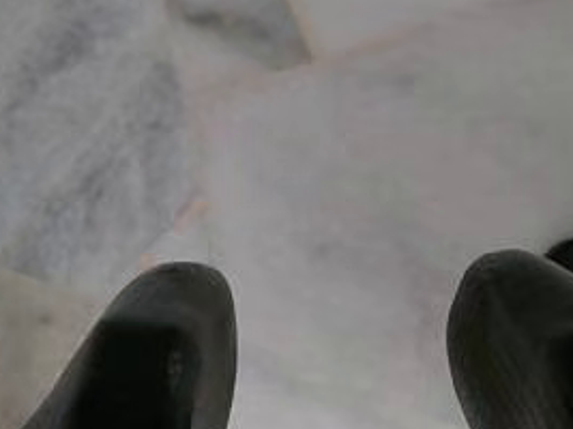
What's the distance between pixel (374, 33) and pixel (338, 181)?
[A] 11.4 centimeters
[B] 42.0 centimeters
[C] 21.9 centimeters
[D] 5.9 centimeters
[A]
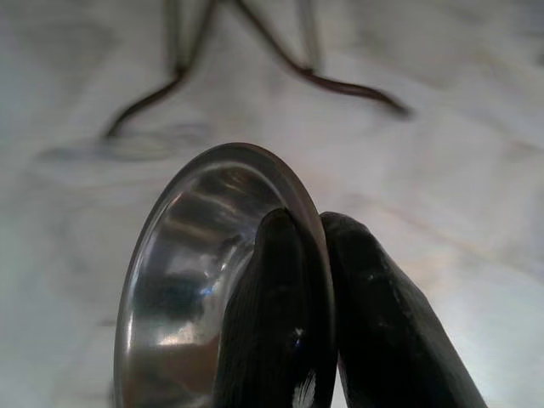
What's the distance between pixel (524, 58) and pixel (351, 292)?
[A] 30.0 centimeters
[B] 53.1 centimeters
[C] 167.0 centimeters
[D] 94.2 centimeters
[D]
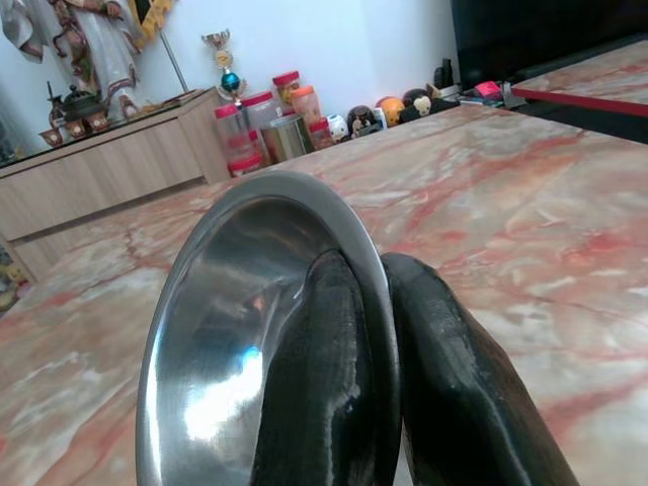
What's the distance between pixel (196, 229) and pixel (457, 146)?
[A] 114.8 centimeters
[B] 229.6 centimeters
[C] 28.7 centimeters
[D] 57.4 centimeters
[D]
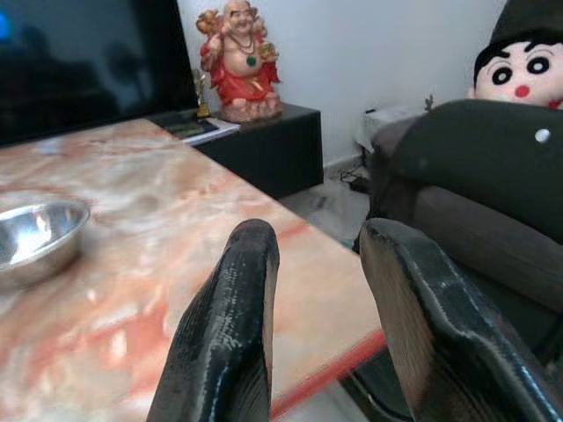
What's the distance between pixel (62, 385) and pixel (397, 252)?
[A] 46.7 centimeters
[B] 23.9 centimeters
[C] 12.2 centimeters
[B]
